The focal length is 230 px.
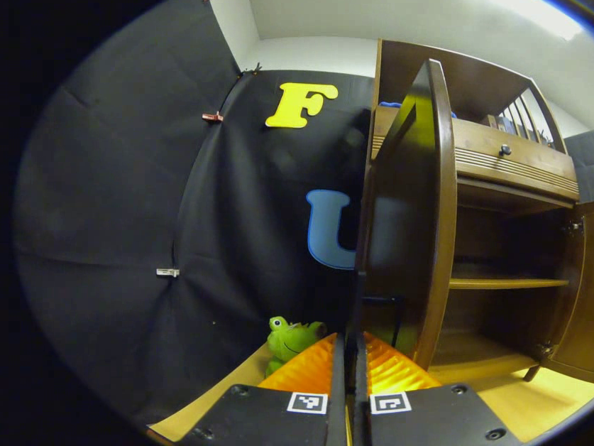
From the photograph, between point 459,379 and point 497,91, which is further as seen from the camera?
point 497,91

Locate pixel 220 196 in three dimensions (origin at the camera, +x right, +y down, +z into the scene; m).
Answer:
(-0.313, -0.120, 0.876)

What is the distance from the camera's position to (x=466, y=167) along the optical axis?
1.086 feet

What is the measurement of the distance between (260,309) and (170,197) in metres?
0.582

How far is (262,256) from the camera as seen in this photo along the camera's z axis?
0.849 m

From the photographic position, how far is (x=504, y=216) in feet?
1.811

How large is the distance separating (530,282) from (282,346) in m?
0.576

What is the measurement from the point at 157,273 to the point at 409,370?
2.639 ft

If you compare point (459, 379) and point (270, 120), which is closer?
point (459, 379)

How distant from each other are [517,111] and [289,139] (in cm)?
100.2

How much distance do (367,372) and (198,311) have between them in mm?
917

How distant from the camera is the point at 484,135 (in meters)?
0.326

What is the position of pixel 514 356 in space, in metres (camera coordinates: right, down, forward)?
(0.597, 0.456, 0.311)

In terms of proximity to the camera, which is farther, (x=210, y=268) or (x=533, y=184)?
(x=210, y=268)

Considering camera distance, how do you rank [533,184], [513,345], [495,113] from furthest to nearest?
[495,113], [513,345], [533,184]

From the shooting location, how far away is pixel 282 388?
6.9cm

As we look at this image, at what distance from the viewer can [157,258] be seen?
67.3cm

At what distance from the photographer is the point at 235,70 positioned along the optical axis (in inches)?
35.83

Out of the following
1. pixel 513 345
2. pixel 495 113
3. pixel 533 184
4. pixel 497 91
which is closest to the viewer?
pixel 533 184

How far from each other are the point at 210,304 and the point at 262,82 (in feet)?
3.883

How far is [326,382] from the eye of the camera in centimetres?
7.3

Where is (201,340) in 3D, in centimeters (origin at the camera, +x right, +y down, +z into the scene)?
(-43.7, 54.7, 79.0)

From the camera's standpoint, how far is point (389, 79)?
0.669 metres
